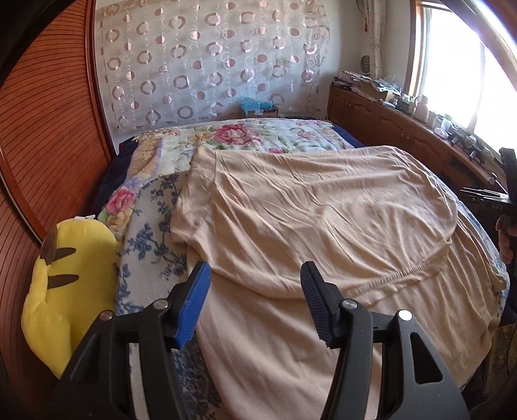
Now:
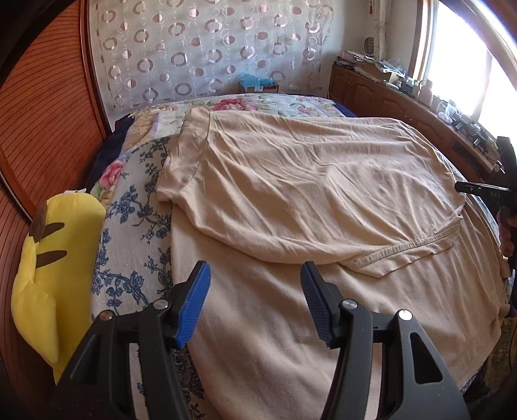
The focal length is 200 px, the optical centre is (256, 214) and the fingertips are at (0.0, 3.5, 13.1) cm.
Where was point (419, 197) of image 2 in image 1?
[409, 228]
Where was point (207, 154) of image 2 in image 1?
[215, 197]
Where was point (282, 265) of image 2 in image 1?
[283, 300]
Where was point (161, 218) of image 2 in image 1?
[176, 257]
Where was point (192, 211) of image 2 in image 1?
[206, 253]
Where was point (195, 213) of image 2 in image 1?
[208, 255]
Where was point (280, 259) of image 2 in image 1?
[282, 295]
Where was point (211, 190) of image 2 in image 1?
[221, 234]
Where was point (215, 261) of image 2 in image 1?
[227, 297]
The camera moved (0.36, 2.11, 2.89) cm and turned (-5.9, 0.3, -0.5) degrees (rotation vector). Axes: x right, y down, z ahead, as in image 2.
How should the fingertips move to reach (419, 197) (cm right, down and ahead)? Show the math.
Match in image 1: (409, 228)
Lens distortion: too large to triangulate
Depth ≈ 20.2 cm
Right of the camera ≈ 21.9 cm
Down from the camera ≈ -2.3 cm
From the fingertips = (right, down, depth) - fingertips = (21.9, -2.3, 20.2) - (0.0, 3.5, 13.1) = (21.9, -5.8, 7.1) cm
Would closing now pinch that exact spot? no
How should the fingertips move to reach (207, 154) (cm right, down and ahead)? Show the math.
Match in image 1: (215, 197)
Lens distortion: too large to triangulate
Depth ≈ 20.8 cm
Right of the camera ≈ -5.5 cm
Down from the camera ≈ -6.7 cm
From the fingertips = (right, down, depth) - fingertips = (-5.5, -6.7, 20.8) - (0.0, 3.5, 13.1) = (-5.5, -10.2, 7.7) cm
Would closing now pinch that exact spot? no
